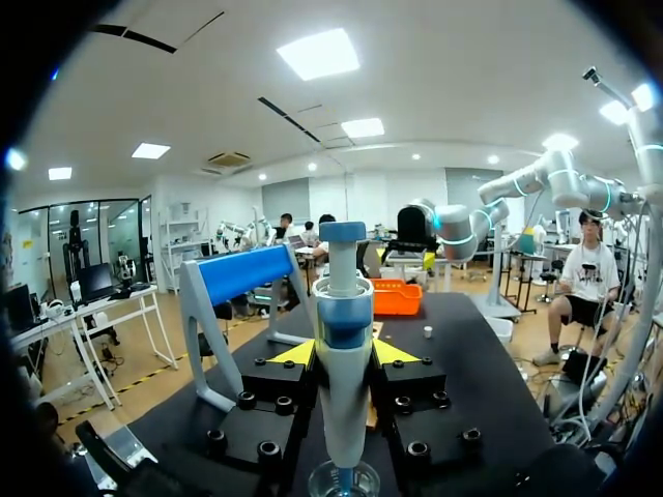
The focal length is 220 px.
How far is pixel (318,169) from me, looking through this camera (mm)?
5040 millimetres.
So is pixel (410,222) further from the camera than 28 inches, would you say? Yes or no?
No.
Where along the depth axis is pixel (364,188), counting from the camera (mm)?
5396 millimetres.
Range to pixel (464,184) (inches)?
189.0 inches.
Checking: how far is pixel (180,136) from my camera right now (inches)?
85.1 inches.
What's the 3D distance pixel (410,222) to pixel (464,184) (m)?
5.561 metres.
